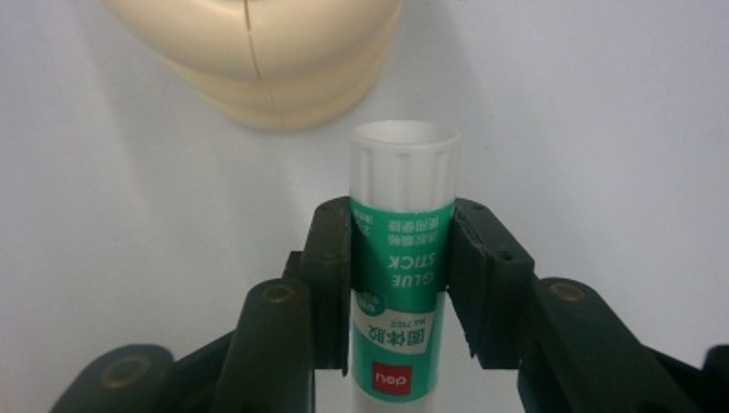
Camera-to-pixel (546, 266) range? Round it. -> 20cm
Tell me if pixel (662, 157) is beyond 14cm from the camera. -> yes
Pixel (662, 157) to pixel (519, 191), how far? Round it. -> 8cm
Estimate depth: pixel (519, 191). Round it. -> 20cm
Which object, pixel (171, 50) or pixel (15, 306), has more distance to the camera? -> pixel (15, 306)
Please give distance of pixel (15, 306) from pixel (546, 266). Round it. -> 26cm
